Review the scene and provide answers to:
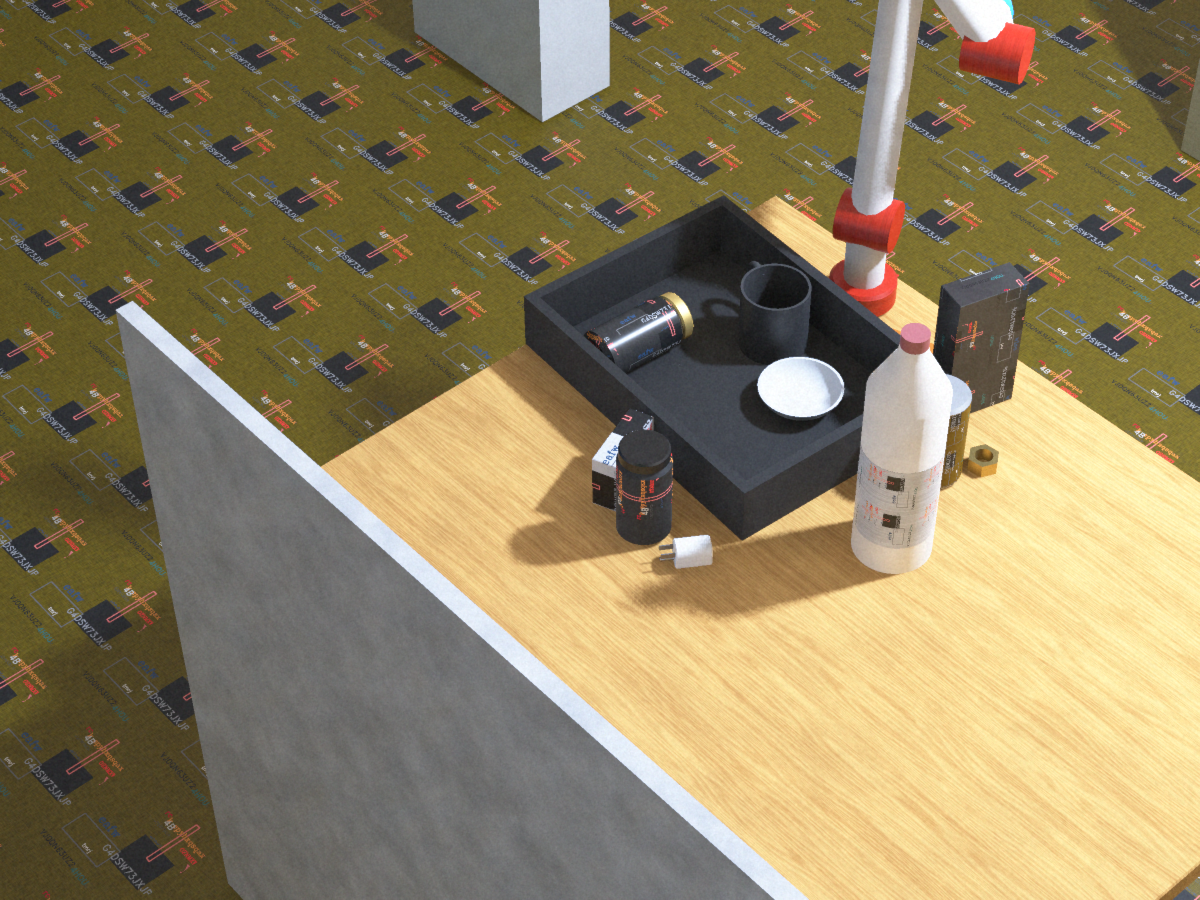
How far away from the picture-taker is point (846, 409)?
2.815 m

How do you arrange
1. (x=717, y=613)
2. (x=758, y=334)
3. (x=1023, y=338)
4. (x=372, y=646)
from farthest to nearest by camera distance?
(x=1023, y=338) > (x=758, y=334) > (x=717, y=613) > (x=372, y=646)

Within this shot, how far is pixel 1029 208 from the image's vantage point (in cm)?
404.3

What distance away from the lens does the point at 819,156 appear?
4142 millimetres

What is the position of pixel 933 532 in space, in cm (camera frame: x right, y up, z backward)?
(35.8, -8.9, -263.7)

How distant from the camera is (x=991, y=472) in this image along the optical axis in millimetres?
2741

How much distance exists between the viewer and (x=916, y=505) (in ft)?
8.426

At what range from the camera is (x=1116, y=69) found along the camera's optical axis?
14.136 feet

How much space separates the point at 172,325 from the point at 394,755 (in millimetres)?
1582

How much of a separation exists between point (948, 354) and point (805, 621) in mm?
365

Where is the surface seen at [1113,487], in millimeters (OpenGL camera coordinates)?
(571, -42, -2729)

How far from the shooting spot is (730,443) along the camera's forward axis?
9.111 ft

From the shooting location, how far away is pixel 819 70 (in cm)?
431.2

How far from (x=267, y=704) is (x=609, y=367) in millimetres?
533

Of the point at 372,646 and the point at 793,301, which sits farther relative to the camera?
the point at 793,301

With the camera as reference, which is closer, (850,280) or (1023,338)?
(850,280)

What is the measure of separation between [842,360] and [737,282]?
0.181 metres
